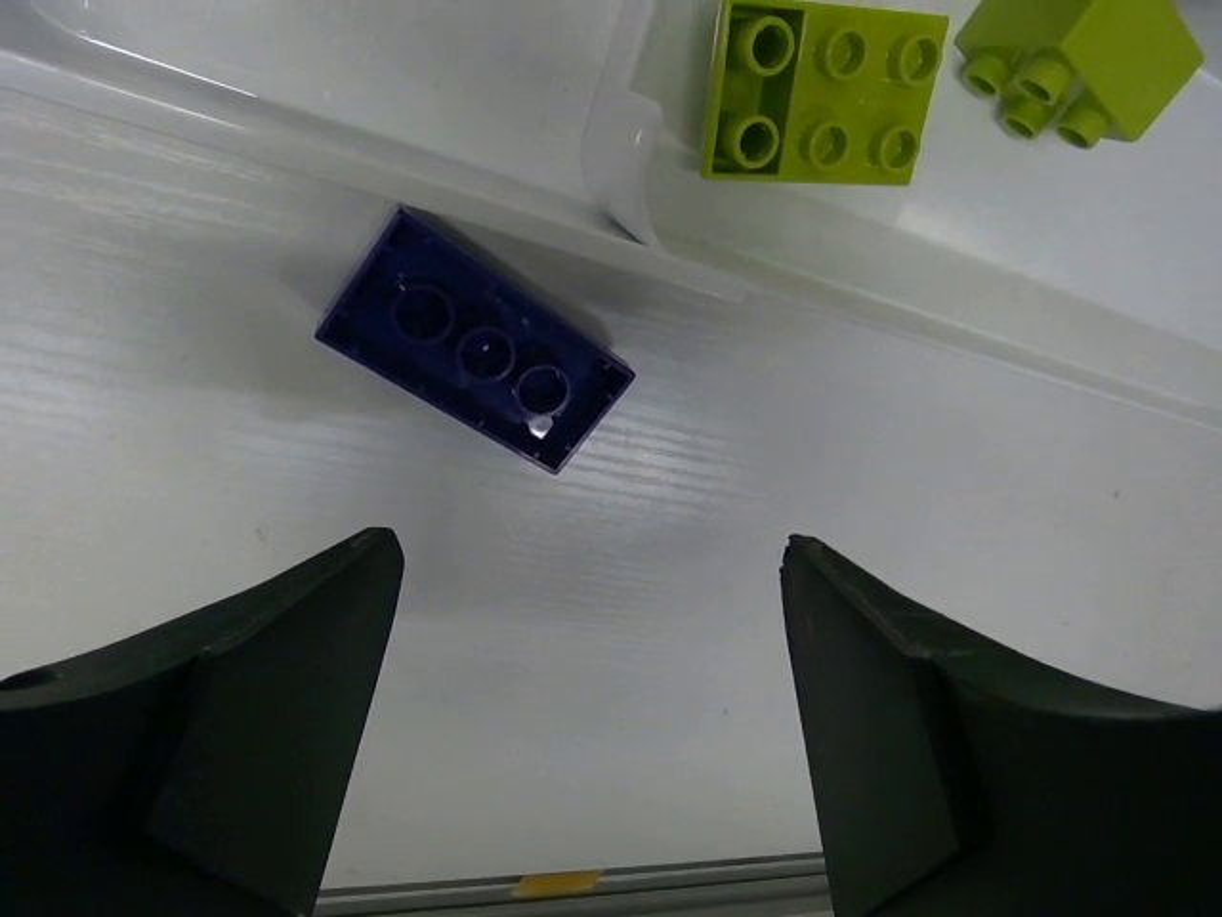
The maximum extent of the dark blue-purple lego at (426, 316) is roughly 63 mm.
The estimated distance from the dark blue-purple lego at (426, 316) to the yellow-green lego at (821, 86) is 90 mm.
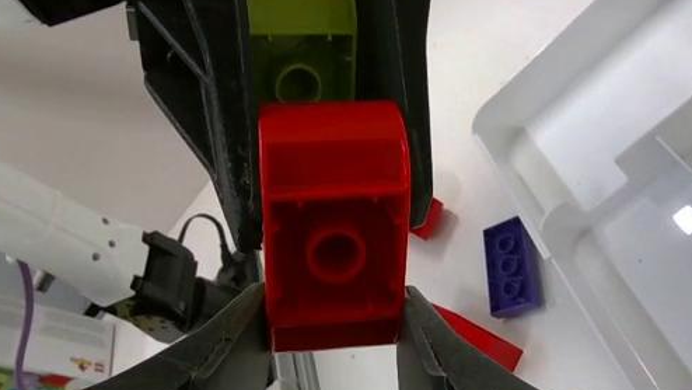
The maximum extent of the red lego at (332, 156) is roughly 58 mm.
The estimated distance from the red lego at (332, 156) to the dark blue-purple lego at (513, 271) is 261 mm.
